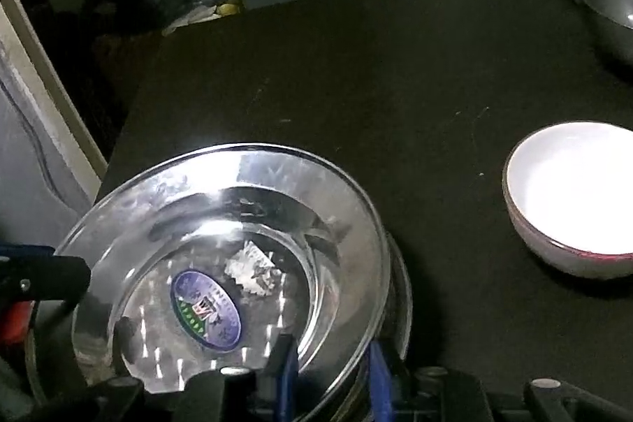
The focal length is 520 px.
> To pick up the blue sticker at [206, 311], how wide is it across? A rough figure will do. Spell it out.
two centimetres
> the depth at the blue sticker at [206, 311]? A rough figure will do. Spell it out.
twenty centimetres
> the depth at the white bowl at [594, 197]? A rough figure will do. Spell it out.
twenty-two centimetres
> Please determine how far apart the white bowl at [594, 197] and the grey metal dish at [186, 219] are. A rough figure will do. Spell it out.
nineteen centimetres
